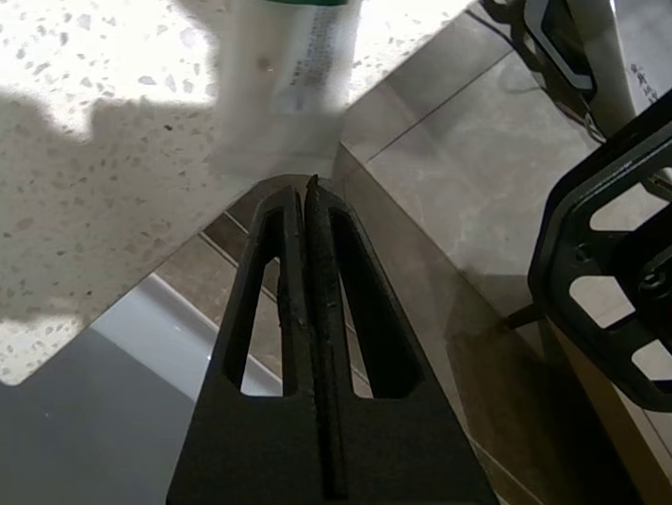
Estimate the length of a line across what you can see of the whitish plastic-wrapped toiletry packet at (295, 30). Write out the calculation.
True size ~ 3.6 cm
Endpoints: (231, 21), (354, 40)
Size in pixels = sqrt((354 - 231)**2 + (40 - 21)**2) = 124 px
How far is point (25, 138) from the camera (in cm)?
20.4
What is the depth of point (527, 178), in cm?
120.2
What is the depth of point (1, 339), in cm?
25.2
